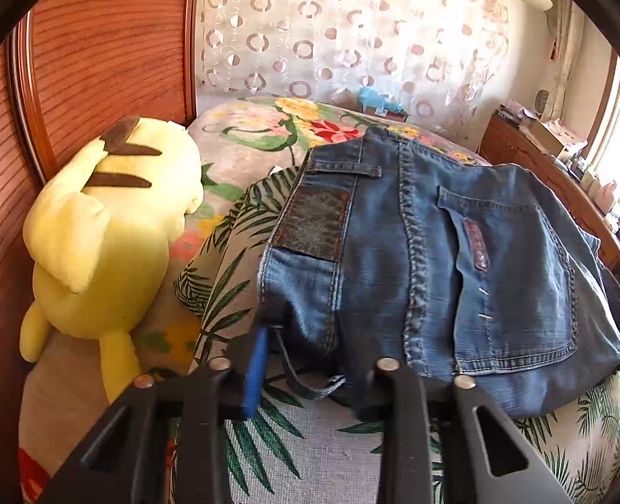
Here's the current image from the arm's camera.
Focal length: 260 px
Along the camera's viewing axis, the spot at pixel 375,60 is 1.34 m out.
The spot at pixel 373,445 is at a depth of 0.09 m.
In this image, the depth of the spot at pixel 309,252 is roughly 0.13 m.
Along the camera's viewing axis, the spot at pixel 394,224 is 0.15 m out.
